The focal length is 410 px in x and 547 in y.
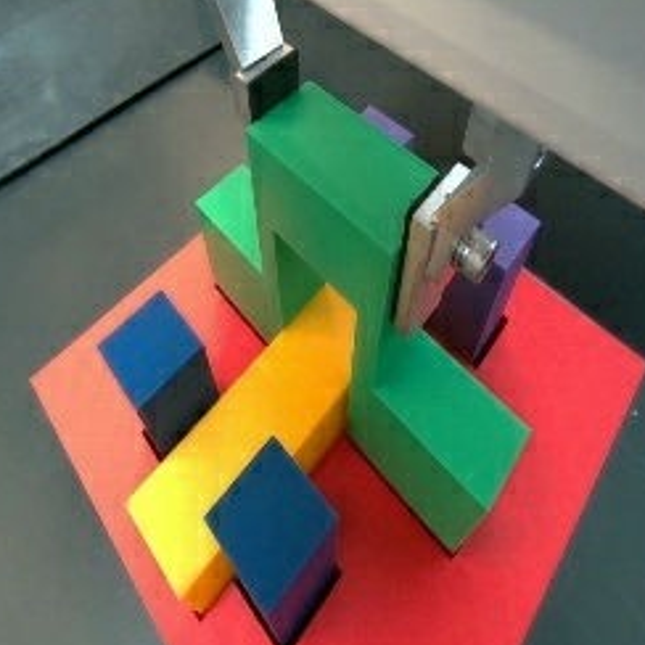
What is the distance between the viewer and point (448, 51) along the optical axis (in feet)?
0.242

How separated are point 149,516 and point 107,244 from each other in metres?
0.231

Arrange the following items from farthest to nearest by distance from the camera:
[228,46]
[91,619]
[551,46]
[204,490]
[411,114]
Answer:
[411,114] → [91,619] → [204,490] → [228,46] → [551,46]

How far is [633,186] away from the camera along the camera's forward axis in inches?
2.46

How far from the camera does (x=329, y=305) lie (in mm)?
199

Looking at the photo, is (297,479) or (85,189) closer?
(297,479)

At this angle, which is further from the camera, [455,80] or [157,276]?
[157,276]

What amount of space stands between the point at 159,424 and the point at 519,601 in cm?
15.4

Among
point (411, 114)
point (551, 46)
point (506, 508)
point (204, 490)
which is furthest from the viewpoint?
point (411, 114)

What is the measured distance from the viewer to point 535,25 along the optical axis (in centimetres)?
6.2

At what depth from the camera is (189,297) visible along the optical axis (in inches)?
9.35

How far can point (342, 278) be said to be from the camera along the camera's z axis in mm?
139

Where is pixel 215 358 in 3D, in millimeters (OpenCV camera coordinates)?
(-57, 14, 219)

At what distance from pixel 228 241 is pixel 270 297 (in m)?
0.030

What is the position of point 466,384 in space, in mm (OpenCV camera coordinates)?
(56, 18, 160)

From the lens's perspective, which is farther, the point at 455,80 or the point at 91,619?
the point at 91,619

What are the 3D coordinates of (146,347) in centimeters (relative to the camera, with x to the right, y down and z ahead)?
(-6.7, 0.7, 15.7)

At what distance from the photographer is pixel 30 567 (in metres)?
0.224

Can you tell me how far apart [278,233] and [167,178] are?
25.1cm

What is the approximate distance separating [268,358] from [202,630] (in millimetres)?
87

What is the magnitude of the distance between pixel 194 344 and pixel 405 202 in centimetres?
8.8

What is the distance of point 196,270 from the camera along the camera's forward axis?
24.7 cm

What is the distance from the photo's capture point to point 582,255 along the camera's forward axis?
277 millimetres
